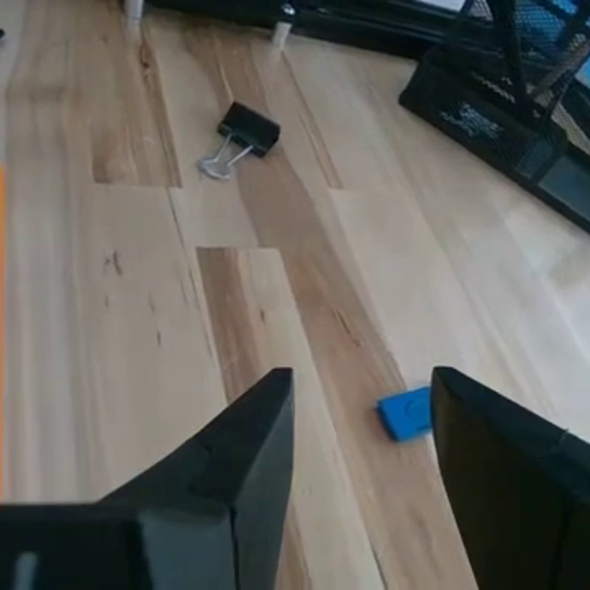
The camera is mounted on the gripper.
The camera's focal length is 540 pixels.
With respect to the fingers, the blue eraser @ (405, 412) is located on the right.
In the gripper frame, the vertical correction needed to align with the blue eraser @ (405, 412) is 7.8 cm down.
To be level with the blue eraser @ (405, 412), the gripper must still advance 11.0 cm.
